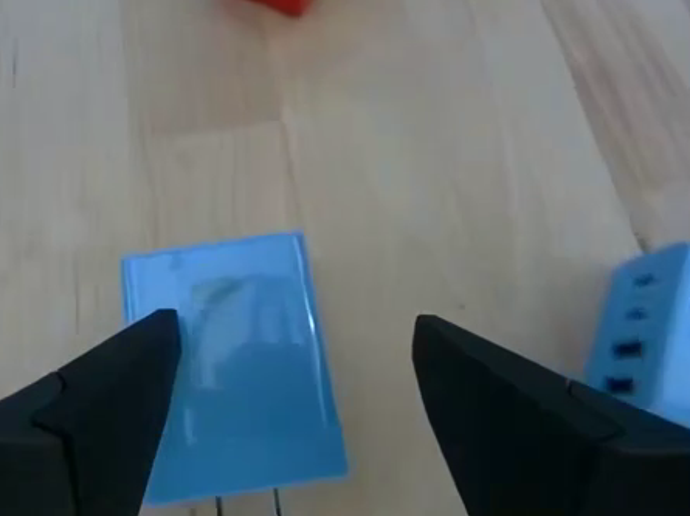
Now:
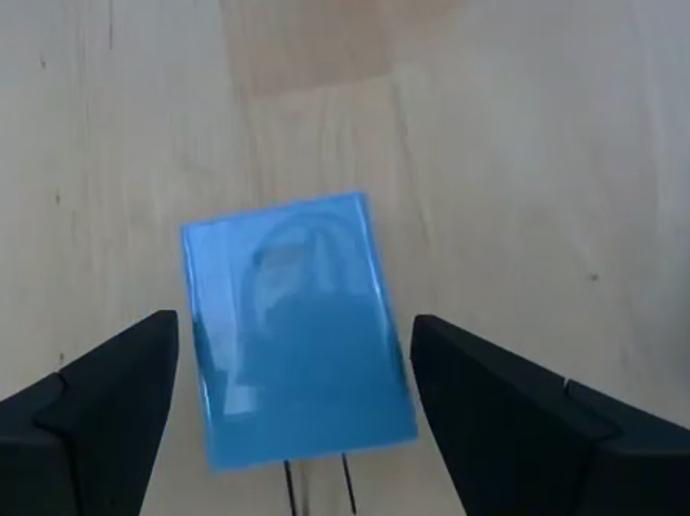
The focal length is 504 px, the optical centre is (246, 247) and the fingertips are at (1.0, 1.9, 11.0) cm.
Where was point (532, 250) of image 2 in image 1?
[407, 282]
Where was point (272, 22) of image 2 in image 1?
[170, 67]
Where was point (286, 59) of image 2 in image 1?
[182, 102]
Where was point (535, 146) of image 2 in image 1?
[408, 187]
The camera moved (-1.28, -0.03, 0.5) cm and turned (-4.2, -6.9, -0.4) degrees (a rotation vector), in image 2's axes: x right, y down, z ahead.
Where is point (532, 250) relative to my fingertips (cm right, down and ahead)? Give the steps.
In image 1: (407, 282)
Lens distortion: small
With the camera's turn undone = (407, 282) rotated by (4.2, 6.9, 0.4) degrees = (476, 247)
Shift in x = 476 - 532 = -56 px
Pixels from centre = 476 - 246 = 230 px
Depth = (focal length * move right - pixels from centre * move ahead) / shift = (504 * (-1.28) - 230 * 0.5) / (-56) = (-645.12 - 115) / (-56) = -760.12 / (-56) = 13.6 cm
Right of the camera = (x - centre x) * depth / focal length = (532 - 246) * 13.6 / 504 = 7.7 cm
Down from the camera = (y - centre y) * depth / focal length = (250 - 247) * 13.6 / 504 = 0.1 cm
From the fingertips = (right, down, depth) - fingertips = (7.7, 0.1, 13.6) - (1.0, 1.9, 11.0) = (6.7, -1.8, 2.6) cm
Between the fingers? no
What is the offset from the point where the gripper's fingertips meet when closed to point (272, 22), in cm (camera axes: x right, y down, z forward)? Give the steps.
In image 1: (170, 67)
Lens distortion: small
With the camera's turn undone = (170, 67) rotated by (4.2, 6.9, 0.4) degrees = (231, 26)
Shift in x = 231 - 272 = -41 px
Pixels from centre = 231 - 246 = -15 px
Depth = (focal length * move right - pixels from centre * move ahead) / shift = (504 * (-1.28) - (-15) * 0.5) / (-41) = (-645.12 - (-7.5)) / (-41) = -637.62 / (-41) = 15.6 cm
Right of the camera = (x - centre x) * depth / focal length = (272 - 246) * 15.6 / 504 = 0.8 cm
Down from the camera = (y - centre y) * depth / focal length = (22 - 247) * 15.6 / 504 = -7.0 cm
From the fingertips = (right, down, depth) - fingertips = (0.8, -7.0, 15.6) - (1.0, 1.9, 11.0) = (-0.2, -8.9, 4.6) cm
Between the fingers? no
